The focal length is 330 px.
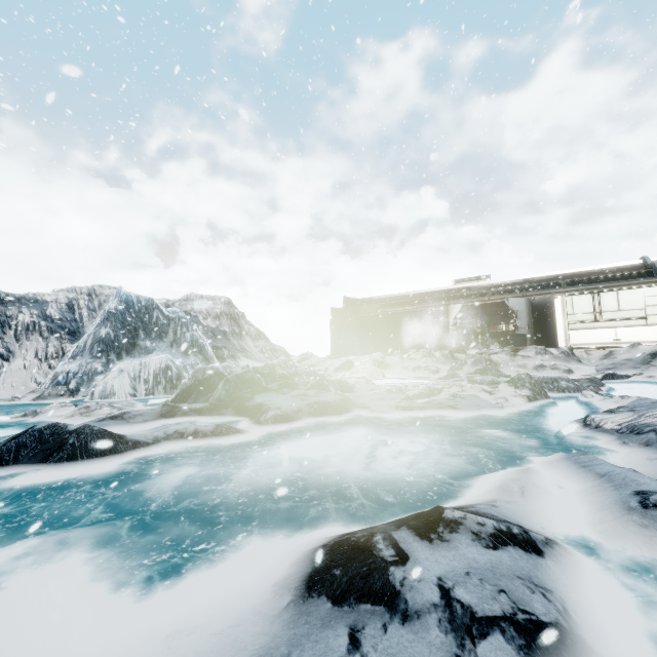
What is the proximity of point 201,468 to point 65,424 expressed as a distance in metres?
1.95

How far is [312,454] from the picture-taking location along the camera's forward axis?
5.05 metres

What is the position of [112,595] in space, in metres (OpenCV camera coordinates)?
(-1.31, 1.62, 1.99)

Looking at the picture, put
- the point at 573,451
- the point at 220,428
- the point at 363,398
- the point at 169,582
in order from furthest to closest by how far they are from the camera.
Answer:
the point at 363,398 → the point at 220,428 → the point at 573,451 → the point at 169,582

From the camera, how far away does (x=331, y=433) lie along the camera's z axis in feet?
19.1

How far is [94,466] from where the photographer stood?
13.2ft

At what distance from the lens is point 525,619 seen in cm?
140

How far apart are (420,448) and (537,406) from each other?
361cm

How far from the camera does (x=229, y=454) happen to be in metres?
4.82

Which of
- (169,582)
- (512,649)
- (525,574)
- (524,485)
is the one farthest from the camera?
(524,485)

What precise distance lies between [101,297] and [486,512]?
23.1m

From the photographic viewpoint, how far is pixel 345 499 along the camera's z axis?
10.9ft

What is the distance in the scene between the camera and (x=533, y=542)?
1.95 m

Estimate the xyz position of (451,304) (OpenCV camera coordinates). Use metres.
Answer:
(7.56, -1.49, 20.25)

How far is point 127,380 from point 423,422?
32.4 ft

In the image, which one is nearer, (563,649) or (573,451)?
(563,649)

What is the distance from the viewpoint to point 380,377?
49.3 ft

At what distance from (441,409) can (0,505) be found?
259 inches

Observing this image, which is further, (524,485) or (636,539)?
(524,485)

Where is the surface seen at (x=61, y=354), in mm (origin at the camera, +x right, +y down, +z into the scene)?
(-12116, 1186, 14883)

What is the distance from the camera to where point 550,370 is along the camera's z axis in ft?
42.3

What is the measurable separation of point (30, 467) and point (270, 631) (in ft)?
13.5

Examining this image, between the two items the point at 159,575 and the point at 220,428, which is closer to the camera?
the point at 159,575
